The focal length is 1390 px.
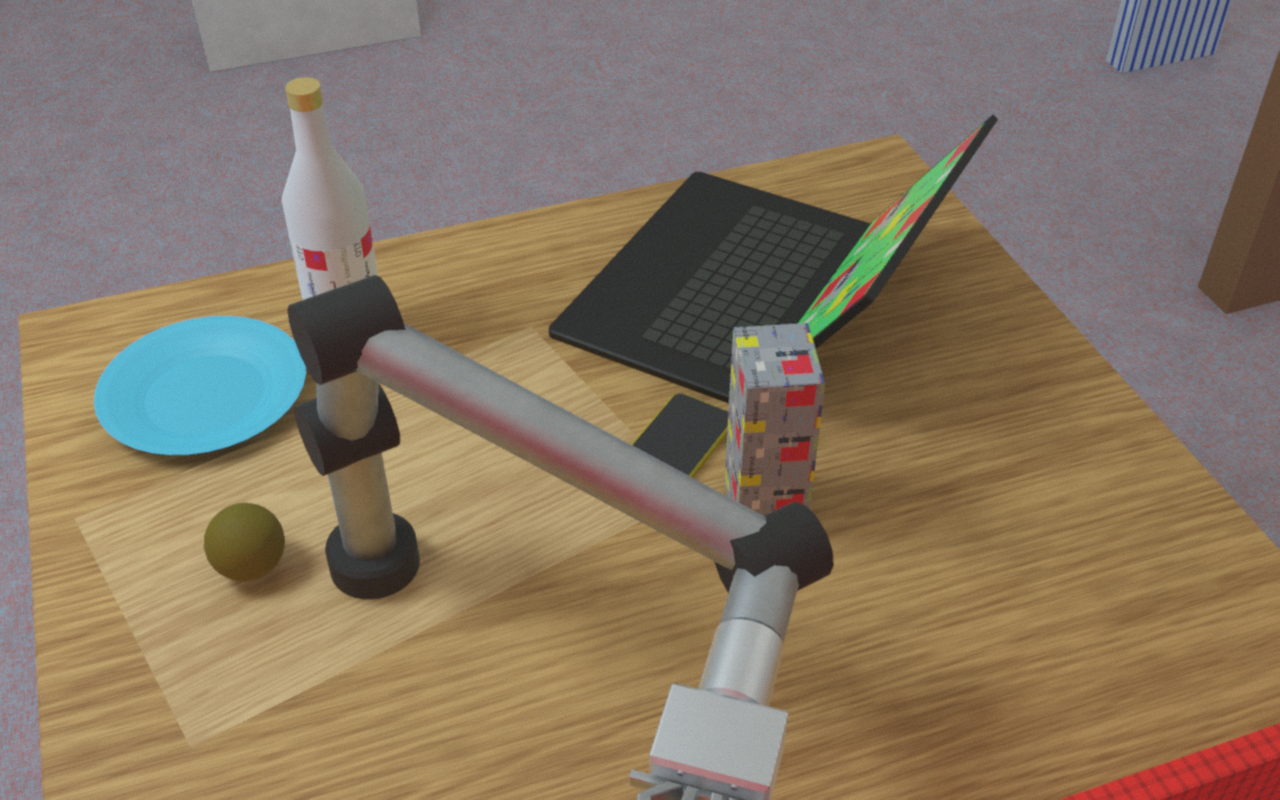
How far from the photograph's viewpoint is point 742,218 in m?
1.566

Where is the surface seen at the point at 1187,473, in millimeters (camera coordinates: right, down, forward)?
(507, 68, 1292)

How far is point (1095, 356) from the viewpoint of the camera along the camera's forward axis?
1.412 m

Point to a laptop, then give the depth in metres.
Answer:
(743, 273), 1.492 metres

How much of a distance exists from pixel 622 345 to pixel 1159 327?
5.714 feet

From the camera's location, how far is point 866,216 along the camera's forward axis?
159.0 centimetres

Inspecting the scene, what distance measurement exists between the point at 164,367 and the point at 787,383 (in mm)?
659

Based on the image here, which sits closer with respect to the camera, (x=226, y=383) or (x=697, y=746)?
(x=697, y=746)

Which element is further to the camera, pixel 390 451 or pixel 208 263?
pixel 208 263

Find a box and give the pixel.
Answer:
(773, 416)

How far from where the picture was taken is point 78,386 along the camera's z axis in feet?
4.532

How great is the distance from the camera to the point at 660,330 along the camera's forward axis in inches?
56.08

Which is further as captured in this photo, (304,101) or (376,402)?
(304,101)

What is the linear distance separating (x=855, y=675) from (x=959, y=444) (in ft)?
0.965

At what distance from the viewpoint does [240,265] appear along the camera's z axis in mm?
2941

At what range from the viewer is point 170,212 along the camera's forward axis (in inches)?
121.35

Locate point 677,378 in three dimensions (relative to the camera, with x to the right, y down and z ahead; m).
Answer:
(0.037, -0.021, 1.374)

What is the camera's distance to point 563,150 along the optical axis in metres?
3.263
